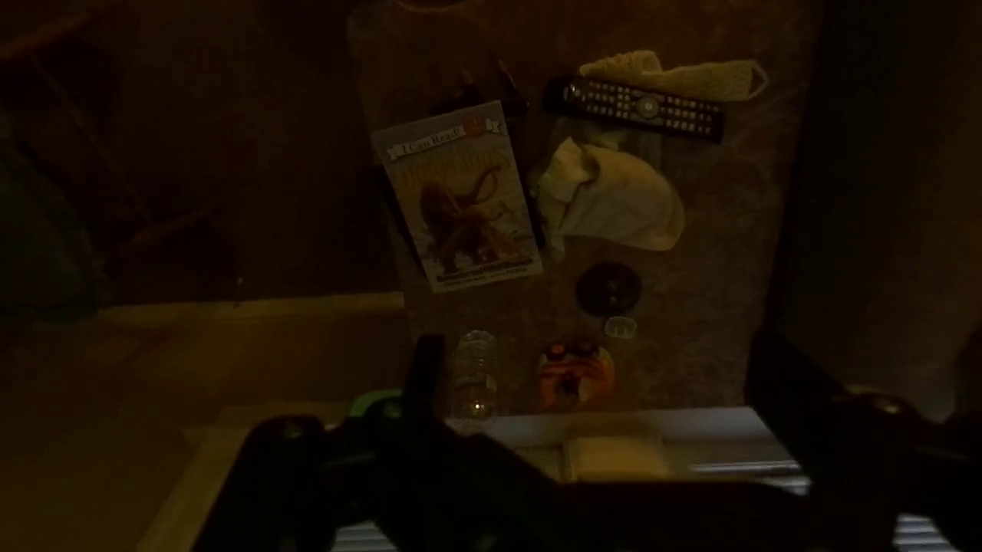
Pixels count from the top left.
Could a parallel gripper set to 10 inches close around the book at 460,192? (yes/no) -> yes
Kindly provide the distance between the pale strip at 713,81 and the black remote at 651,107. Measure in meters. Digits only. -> 0.082
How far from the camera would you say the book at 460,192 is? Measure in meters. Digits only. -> 0.679
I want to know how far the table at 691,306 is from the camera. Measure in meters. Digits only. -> 0.828
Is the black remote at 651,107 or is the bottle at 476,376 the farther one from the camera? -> bottle
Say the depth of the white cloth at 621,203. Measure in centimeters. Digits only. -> 68.8
